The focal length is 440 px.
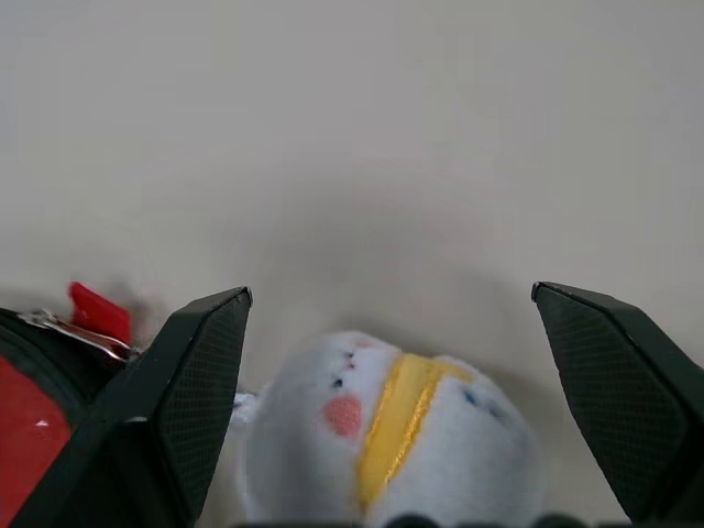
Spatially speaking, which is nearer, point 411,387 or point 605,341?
point 605,341

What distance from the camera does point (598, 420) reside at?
0.08m

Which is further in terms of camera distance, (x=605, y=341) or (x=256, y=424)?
(x=256, y=424)

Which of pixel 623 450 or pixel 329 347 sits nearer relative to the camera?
pixel 623 450

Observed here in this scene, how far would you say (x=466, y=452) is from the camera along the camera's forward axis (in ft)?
0.32

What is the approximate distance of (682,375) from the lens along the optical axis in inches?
2.52

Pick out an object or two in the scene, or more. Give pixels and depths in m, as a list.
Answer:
- small white plush charm [384,440]: 0.099 m

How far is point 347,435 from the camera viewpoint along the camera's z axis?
101 millimetres

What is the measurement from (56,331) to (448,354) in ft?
0.41

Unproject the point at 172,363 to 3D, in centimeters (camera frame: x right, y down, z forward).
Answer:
(-2.7, 1.5, 6.7)

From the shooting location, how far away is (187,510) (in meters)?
0.07

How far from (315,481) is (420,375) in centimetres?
3.5

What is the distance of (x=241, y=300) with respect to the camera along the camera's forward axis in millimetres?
99

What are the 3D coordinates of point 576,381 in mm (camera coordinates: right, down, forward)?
(46, 23, 86)

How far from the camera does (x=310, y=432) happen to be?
0.10 m

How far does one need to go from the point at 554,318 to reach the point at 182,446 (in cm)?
7.9

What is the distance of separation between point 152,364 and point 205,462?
0.02 metres

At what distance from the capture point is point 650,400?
0.214ft
